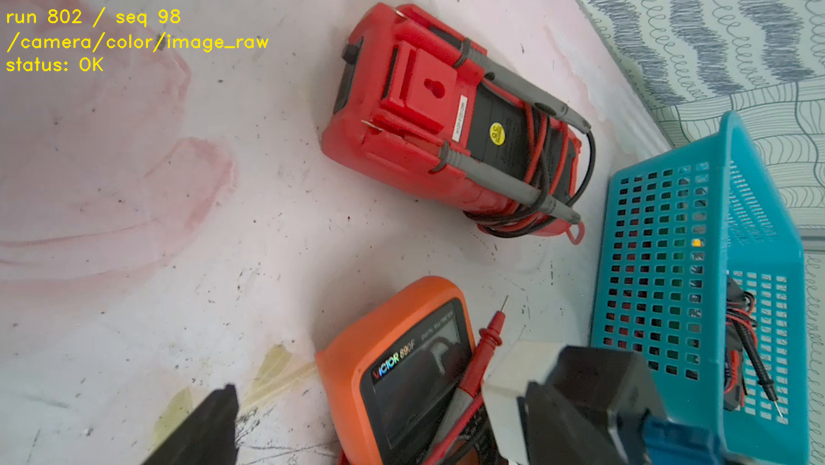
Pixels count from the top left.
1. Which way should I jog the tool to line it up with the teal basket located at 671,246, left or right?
Right, as far as I can tell.
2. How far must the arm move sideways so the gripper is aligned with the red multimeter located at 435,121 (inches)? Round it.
Should be 1 in to the right.
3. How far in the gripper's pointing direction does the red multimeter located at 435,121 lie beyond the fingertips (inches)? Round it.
The red multimeter located at 435,121: 5 in.
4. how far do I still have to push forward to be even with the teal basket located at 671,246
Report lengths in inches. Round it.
8 in or so.
